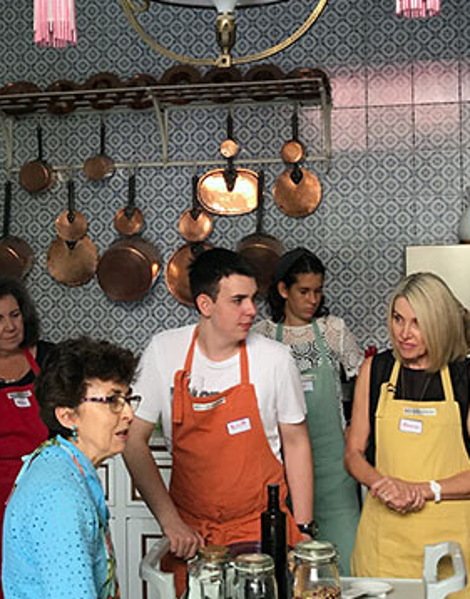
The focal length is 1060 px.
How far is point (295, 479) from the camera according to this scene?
304 centimetres

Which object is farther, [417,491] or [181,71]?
[181,71]

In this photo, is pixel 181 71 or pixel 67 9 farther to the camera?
pixel 181 71

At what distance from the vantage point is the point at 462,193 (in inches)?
183

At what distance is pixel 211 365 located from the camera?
302 cm

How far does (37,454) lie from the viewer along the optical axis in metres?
2.02

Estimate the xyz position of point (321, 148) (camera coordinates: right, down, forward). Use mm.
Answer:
(392, -677, 4780)

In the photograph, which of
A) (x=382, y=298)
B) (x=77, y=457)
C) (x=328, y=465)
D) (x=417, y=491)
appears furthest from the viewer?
(x=382, y=298)

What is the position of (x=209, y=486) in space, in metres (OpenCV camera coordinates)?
(-0.07, 0.53, 2.99)

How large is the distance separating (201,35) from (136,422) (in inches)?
95.9

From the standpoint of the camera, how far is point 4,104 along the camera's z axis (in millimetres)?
4906

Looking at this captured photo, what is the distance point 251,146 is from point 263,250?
0.50m

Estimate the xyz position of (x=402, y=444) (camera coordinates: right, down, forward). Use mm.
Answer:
(479, 414, 2992)

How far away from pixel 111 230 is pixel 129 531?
147 centimetres

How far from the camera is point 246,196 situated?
478 centimetres

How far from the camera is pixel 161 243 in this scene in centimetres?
489

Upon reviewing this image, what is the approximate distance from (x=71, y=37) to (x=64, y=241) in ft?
8.85

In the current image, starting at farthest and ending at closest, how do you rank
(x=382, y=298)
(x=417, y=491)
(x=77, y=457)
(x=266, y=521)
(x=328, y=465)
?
(x=382, y=298) > (x=328, y=465) > (x=417, y=491) > (x=266, y=521) > (x=77, y=457)

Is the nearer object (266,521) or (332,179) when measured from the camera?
(266,521)

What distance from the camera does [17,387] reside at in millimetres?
3597

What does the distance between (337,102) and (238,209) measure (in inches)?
25.6

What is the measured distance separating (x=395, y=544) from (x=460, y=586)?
2.12ft

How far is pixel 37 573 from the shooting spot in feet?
6.31
